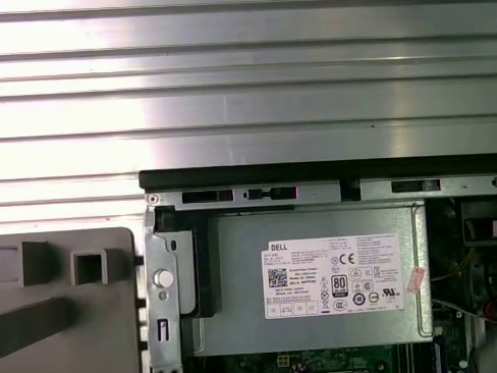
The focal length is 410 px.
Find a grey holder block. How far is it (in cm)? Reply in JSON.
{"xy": [21, 265], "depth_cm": 33.0}
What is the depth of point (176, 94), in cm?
38.2
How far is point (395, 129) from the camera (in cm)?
38.6
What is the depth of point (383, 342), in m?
0.223
